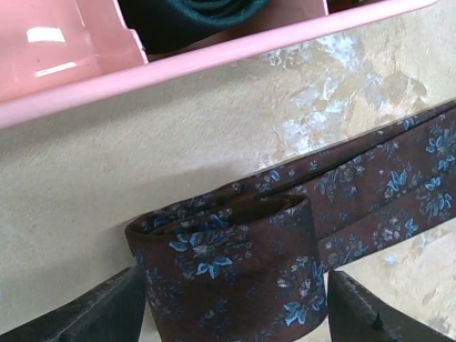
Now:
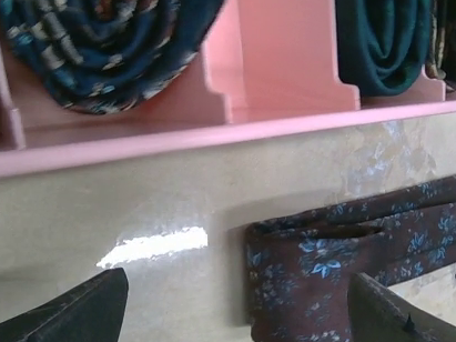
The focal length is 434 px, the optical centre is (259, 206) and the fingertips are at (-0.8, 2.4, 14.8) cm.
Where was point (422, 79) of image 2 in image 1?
out of view
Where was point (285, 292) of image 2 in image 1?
[170, 300]
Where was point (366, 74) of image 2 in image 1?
[169, 6]
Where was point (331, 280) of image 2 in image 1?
[225, 280]
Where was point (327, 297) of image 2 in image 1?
[223, 301]
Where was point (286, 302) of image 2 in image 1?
[174, 312]
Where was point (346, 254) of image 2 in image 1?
[236, 247]
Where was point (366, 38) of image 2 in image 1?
out of view
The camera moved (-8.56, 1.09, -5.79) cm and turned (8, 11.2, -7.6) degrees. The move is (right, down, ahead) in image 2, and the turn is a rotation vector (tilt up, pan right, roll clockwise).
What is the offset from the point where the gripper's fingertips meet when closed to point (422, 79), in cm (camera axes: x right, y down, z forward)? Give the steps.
In image 1: out of view, so can't triangulate
Depth by eye ≈ 20.6 cm
Right of the camera = (x - centre x) * depth / focal length = (422 - 259) * 20.6 / 434 = 7.7 cm
Down from the camera = (y - centre y) * depth / focal length = (79 - 206) * 20.6 / 434 = -6.0 cm
From the fingertips = (right, down, depth) - fingertips = (7.7, -6.0, 20.6) - (-0.8, 2.4, 14.8) = (8.5, -8.4, 5.8) cm
Between the fingers? no
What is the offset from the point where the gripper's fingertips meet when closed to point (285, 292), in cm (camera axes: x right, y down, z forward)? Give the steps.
In image 1: (170, 300)
Lens distortion: small
Corrected for the turn = (170, 300) rotated by (-8, -11.2, 7.6) degrees = (53, 354)
Disparity in x = 53 - 285 = -232 px
Pixels from centre = 53 - 259 = -206 px
Depth = (focal length * move right - pixels from centre * move ahead) / disparity = (434 * (-8.56) - (-206) * (-5.79)) / (-232) = (-3715.04 - 1192.74) / (-232) = -4907.78 / (-232) = 21.2 cm
Right of the camera = (x - centre x) * depth / focal length = (285 - 259) * 21.2 / 434 = 1.3 cm
Down from the camera = (y - centre y) * depth / focal length = (292 - 206) * 21.2 / 434 = 4.2 cm
From the fingertips = (right, down, depth) - fingertips = (1.3, 4.2, 21.2) - (-0.8, 2.4, 14.8) = (2.1, 1.8, 6.4) cm
Between the fingers? no
